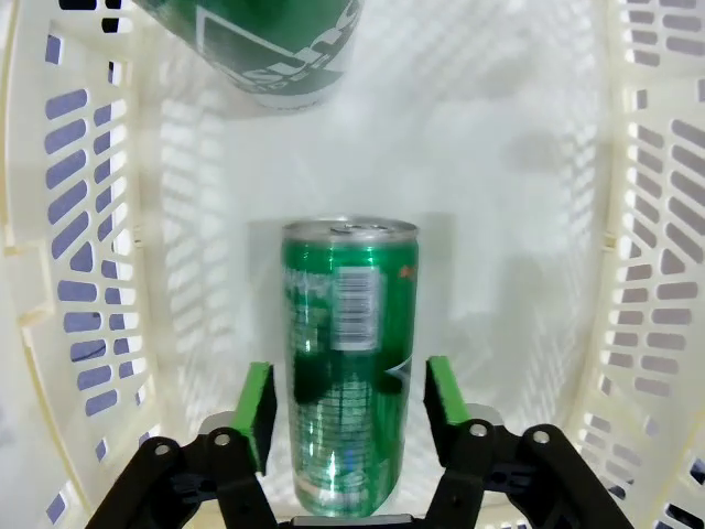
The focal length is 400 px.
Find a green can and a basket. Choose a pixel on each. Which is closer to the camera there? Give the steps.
Green can: pixel (349, 353), depth ≈ 12.7 cm
Basket: pixel (644, 220), depth ≈ 15.1 cm
Comparison: 12.7 < 15.1
Closer to the camera: green can
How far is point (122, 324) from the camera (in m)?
0.153
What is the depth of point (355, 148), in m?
0.167
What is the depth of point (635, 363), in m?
0.155
